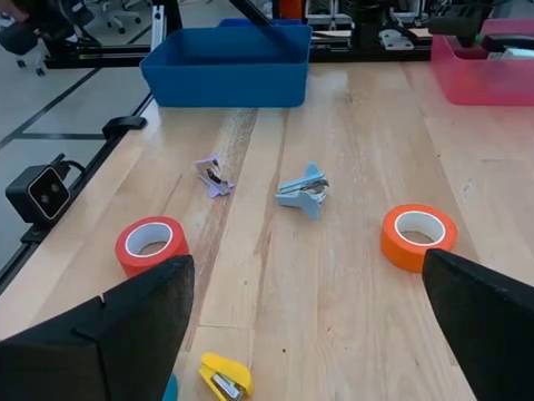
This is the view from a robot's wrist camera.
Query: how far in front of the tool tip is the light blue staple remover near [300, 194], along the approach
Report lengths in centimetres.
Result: I'd say 24.0cm.
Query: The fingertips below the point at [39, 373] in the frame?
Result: No.
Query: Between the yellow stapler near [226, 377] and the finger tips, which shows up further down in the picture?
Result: In the picture, the yellow stapler near [226, 377] appears further down.
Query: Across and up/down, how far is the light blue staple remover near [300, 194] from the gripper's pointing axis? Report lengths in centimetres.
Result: Go 1.5cm to the right and 6.2cm down.
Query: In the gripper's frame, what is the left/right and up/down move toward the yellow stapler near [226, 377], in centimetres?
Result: Shift 4.3cm to the left and 13.6cm down.
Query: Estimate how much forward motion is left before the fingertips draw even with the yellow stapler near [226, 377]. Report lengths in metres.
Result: 0.086m or so.
